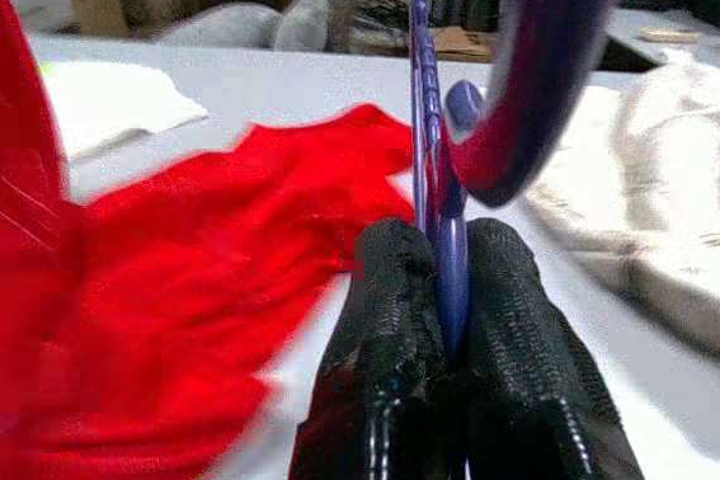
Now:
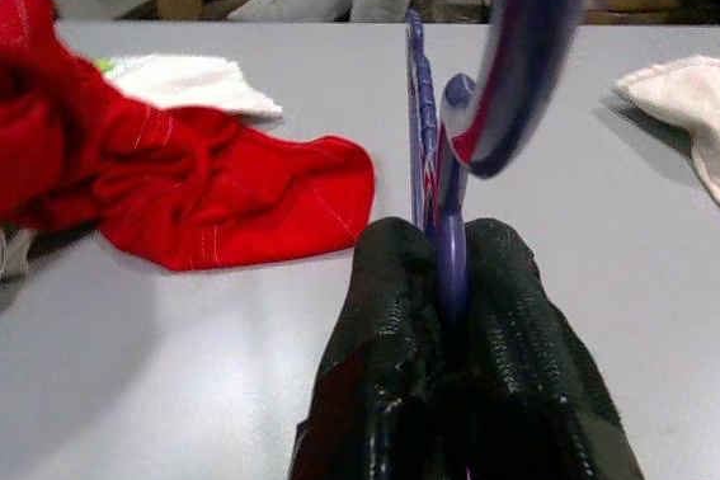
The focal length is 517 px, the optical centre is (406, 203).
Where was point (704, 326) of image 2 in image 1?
hidden
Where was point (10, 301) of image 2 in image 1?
out of view
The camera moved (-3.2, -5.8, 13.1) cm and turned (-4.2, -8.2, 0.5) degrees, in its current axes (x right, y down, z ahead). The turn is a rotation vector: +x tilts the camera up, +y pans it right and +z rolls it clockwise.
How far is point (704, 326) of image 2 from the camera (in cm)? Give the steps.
In image 1: hidden, so can't triangulate
Estimated depth ≈ 24.8 cm
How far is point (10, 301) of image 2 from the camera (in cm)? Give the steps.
In image 1: out of view, so can't triangulate
Estimated depth ≈ 26.4 cm
